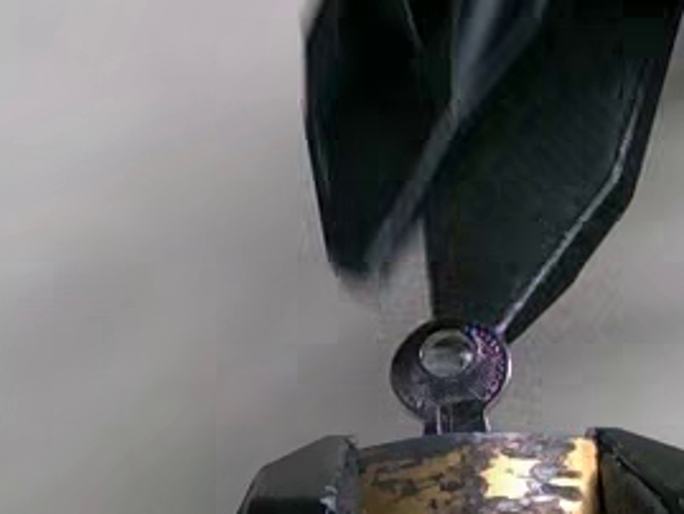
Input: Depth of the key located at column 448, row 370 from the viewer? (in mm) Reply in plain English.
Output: In camera coordinates, the key located at column 448, row 370 has a depth of 102 mm.
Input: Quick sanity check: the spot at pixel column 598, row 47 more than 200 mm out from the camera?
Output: nope
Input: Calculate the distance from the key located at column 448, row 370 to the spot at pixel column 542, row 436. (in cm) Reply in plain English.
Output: The spot at pixel column 542, row 436 lies at a distance from the key located at column 448, row 370 of about 1.4 cm.
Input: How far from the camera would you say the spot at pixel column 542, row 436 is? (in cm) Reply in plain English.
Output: The estimated depth of the spot at pixel column 542, row 436 from the camera is 9.2 cm.
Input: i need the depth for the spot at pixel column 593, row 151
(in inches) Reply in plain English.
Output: The depth of the spot at pixel column 593, row 151 is 4.1 in.
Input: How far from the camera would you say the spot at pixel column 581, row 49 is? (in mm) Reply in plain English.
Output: Along the camera's viewing axis, the spot at pixel column 581, row 49 is 110 mm out.
